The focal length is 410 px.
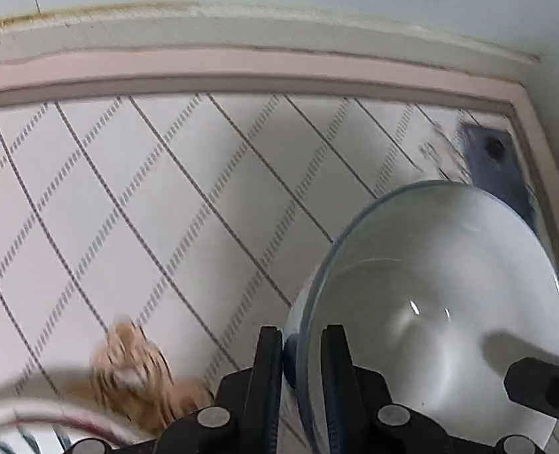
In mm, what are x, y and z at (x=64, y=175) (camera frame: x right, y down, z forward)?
(-166, -39, 281)

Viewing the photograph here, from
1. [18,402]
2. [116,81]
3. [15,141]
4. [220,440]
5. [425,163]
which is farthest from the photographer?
[425,163]

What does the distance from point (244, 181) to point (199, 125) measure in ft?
0.203

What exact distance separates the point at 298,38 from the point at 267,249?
0.660 ft

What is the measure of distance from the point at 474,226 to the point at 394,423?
0.095 meters

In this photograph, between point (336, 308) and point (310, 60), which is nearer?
point (336, 308)

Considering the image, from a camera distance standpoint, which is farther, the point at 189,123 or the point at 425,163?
the point at 425,163

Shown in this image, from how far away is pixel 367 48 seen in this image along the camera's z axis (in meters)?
0.368

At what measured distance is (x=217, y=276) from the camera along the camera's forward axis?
0.280m

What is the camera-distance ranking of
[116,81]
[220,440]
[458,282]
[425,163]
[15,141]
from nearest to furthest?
[220,440], [458,282], [15,141], [116,81], [425,163]

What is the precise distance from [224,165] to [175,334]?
0.132m

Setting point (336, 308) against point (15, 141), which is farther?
point (15, 141)

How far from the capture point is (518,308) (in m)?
0.140

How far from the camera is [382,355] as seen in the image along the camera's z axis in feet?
0.528

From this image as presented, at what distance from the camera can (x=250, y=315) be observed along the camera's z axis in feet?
0.903

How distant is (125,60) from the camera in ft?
1.066

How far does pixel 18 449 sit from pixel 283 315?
203mm

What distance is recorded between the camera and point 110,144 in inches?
11.73

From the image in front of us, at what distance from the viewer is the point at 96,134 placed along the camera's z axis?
29.8 cm

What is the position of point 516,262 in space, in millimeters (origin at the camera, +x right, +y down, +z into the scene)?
(91, 14, 138)

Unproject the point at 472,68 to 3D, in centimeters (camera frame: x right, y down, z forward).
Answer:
(22.1, -18.3, 40.6)

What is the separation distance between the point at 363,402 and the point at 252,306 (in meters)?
0.201

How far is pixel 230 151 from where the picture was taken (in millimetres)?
316
